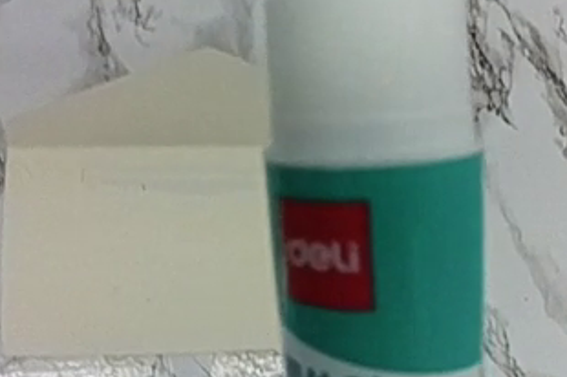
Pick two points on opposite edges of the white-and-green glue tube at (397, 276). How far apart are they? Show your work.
True size ≈ 1.8 cm
Endpoints: (276, 278), (483, 275)
Size in pixels = sqrt((483 - 276)^2 + (278 - 275)^2) = 207 px
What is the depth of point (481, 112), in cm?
39.6
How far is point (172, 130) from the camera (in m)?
0.332
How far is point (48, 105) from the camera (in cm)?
31.4
